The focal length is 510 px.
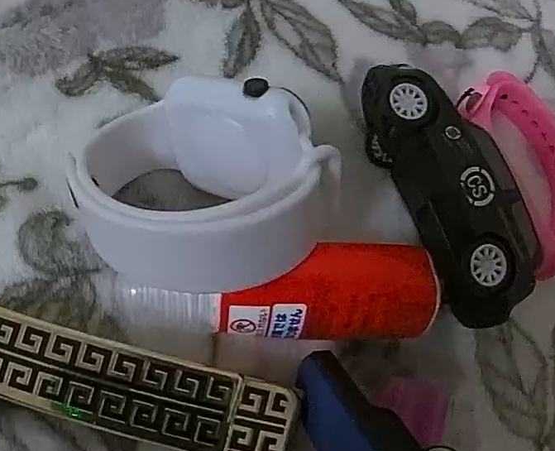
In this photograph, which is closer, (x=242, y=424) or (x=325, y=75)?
(x=242, y=424)

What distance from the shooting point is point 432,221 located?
0.128 metres

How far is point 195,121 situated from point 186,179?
23 millimetres

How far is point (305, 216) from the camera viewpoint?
4.03 inches

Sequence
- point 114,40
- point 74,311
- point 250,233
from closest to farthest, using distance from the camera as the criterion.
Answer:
point 250,233 → point 74,311 → point 114,40

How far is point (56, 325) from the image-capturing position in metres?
0.105

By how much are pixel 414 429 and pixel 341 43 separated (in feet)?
0.389

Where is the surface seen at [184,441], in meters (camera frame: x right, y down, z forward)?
(-0.018, 0.047, 0.103)

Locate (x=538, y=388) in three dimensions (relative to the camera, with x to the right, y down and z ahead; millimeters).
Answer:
(87, 50, 143)

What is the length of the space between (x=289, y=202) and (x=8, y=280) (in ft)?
0.245

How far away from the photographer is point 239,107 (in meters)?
0.109

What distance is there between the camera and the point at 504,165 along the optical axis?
0.413 feet

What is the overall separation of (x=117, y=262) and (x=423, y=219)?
0.080 m

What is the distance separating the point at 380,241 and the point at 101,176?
0.257 ft

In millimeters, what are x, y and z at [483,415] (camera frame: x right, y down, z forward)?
(65, 54, 136)

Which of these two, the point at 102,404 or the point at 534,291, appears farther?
the point at 534,291

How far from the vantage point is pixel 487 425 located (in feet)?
0.443

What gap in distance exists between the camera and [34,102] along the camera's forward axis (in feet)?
0.434

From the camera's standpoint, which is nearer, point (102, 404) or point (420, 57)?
point (102, 404)

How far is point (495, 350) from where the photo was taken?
14.2 cm

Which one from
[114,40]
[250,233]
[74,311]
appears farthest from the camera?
[114,40]

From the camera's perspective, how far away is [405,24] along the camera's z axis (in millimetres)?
173

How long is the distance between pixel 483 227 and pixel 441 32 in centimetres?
9.4
